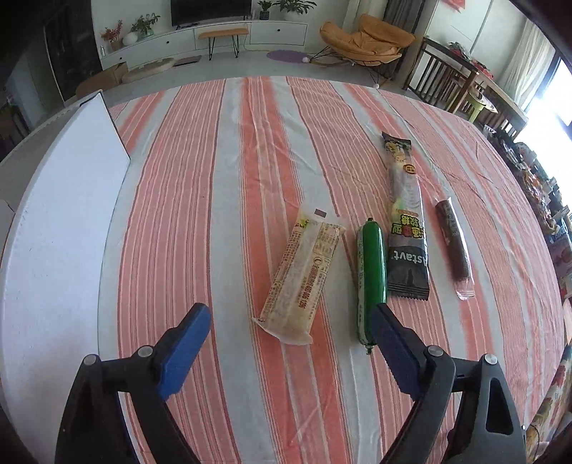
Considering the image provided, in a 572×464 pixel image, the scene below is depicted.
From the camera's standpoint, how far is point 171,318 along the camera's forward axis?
13.4 centimetres

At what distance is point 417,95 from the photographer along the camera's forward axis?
1.500m

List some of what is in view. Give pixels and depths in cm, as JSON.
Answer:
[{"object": "black wrapper", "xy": [408, 228], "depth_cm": 17.5}]

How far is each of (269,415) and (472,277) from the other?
8.70 inches

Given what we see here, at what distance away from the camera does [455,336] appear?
0.149m

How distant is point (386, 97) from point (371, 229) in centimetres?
35.3

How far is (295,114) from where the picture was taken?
251 millimetres

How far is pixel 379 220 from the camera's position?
19.1 cm

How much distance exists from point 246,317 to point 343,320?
0.227 feet

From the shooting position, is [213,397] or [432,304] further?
[432,304]

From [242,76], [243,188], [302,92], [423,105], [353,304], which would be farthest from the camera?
[242,76]

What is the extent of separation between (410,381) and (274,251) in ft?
0.419

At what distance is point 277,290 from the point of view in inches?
5.66

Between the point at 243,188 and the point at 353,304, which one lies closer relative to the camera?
the point at 353,304

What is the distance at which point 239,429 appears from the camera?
0.106m

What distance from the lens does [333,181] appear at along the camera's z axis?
20.5 centimetres

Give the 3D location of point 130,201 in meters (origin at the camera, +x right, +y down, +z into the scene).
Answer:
(-0.155, -0.043, 0.170)

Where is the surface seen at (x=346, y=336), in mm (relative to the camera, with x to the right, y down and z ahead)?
(41, 66, 144)
